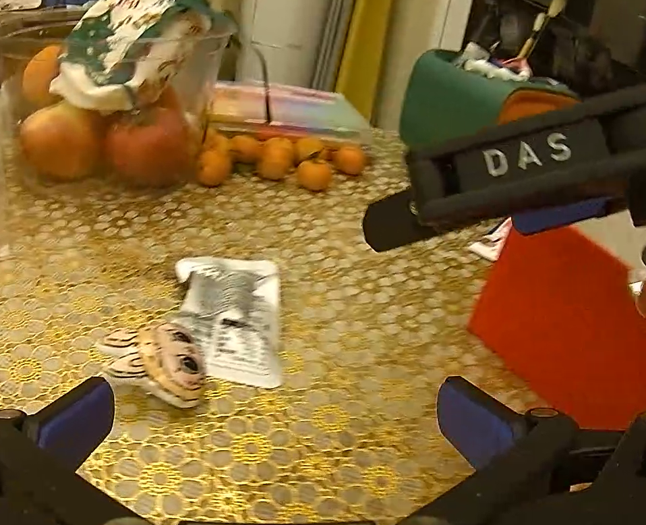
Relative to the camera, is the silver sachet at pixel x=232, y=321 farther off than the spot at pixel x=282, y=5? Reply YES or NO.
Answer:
NO
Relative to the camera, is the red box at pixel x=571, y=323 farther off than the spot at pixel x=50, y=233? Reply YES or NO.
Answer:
NO
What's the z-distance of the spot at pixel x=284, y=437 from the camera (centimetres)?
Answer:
around 25 cm
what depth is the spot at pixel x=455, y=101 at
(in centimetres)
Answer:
around 51 cm
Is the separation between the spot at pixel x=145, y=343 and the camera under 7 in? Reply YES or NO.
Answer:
NO
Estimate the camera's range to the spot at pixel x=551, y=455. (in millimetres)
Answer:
around 79 mm
